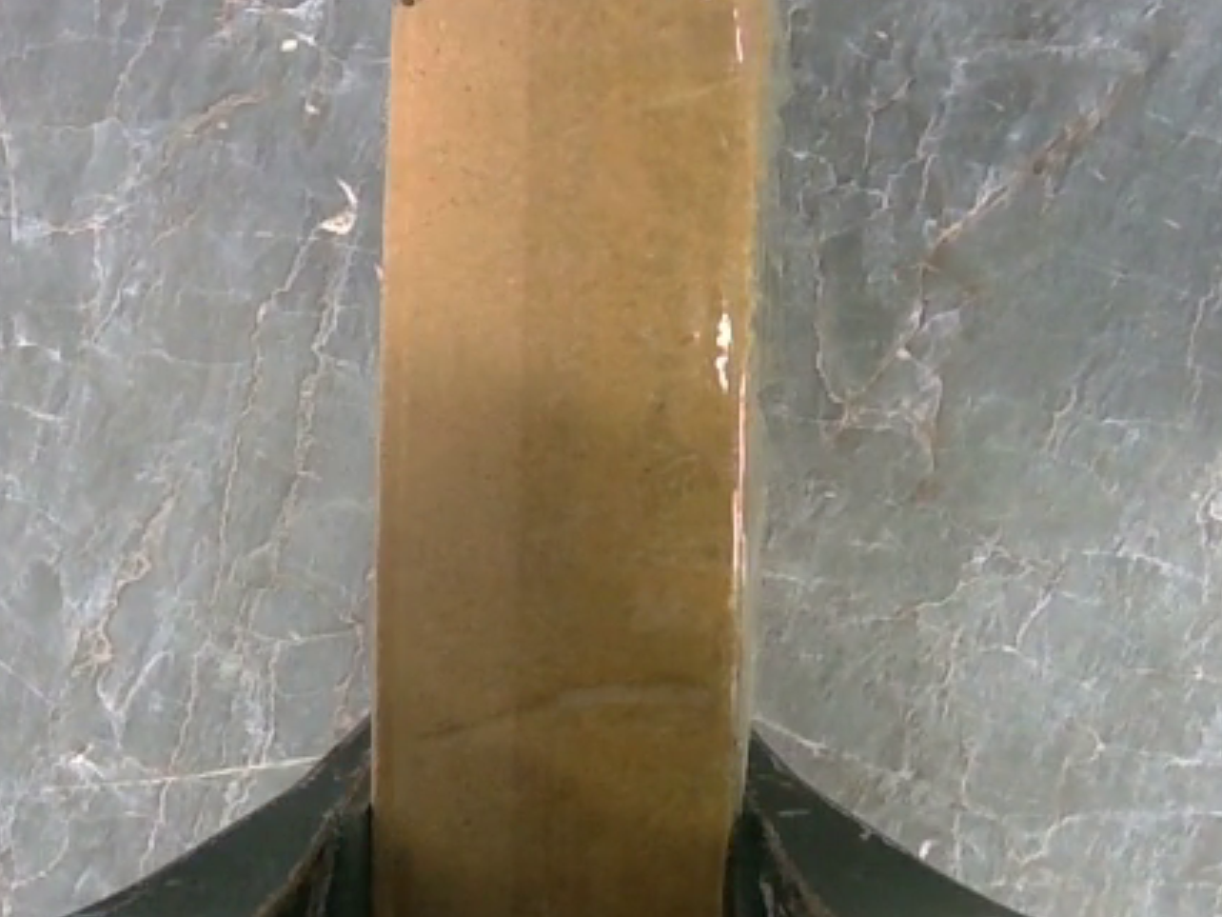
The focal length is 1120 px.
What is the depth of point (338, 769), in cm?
11.5
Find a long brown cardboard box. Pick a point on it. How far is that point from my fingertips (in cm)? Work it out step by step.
Where the fingertips would meet: pixel (551, 723), depth ≈ 14.9 cm
Long brown cardboard box: pixel (581, 81), depth ≈ 9.5 cm
Ahead = object depth - fingertip depth = 9.5 - 14.9 = -5.4 cm
Right of the fingertips ≈ 0.3 cm
Down from the fingertips ≈ -6.1 cm
Distance = √(ahead² + right² + down²) = √((-5.4)² + 0.3² + (-6.1)²) = 8.2 cm
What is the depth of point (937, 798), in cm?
21.4
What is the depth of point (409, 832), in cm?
9.9
